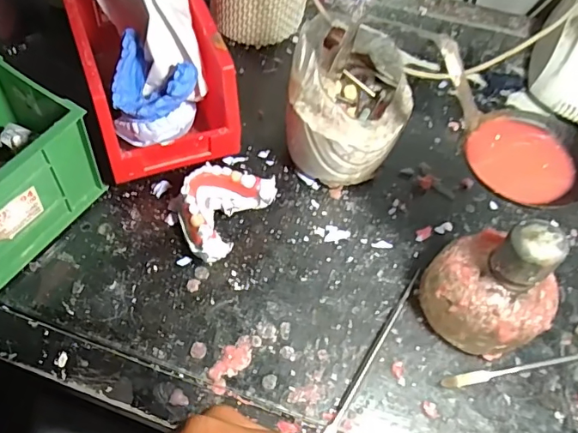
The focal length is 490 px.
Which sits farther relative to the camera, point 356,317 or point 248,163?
point 248,163

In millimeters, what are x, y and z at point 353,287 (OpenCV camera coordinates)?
(45, 53, 369)

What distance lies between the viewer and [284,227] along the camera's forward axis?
15.32 inches

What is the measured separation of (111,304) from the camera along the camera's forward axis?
33.4 centimetres

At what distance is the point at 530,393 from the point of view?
0.35m

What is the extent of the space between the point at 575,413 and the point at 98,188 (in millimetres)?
370

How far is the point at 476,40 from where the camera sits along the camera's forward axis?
0.53 meters

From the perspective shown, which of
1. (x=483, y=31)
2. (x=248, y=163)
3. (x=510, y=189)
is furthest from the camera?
(x=483, y=31)

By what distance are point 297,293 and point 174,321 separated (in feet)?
0.30

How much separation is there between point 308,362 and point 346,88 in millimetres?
200

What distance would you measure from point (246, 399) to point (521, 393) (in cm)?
18.2

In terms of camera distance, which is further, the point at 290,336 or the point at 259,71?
the point at 259,71

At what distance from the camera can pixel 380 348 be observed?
34.5 centimetres

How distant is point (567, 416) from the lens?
34.0 centimetres

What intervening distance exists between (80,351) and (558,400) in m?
0.32

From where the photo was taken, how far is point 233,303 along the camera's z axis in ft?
1.15

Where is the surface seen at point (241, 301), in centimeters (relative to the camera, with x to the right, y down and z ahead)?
(-3.5, 6.2, 35.1)

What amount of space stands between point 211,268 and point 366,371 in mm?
130

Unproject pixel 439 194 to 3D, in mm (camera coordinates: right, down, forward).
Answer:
(118, -15, 428)

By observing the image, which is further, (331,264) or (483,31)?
(483,31)

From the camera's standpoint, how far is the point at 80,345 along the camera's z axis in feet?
1.04

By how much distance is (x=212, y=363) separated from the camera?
324 mm

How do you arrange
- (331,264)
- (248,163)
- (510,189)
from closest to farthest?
(510,189), (331,264), (248,163)
